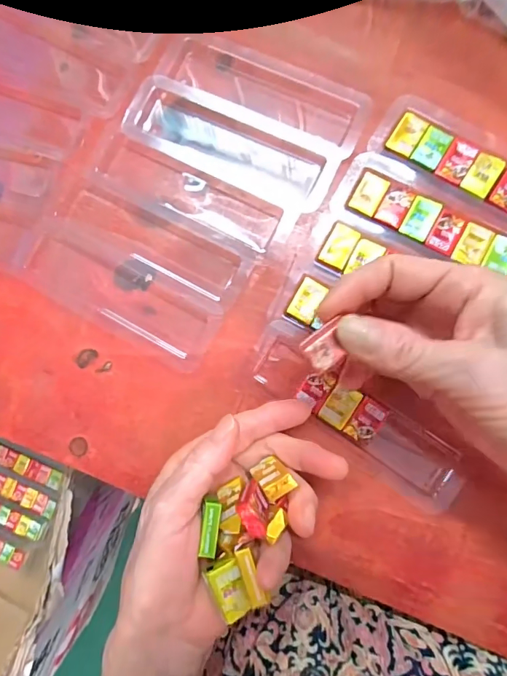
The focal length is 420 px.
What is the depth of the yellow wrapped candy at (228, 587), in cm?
19.4
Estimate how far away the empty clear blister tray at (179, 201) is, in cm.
26.9
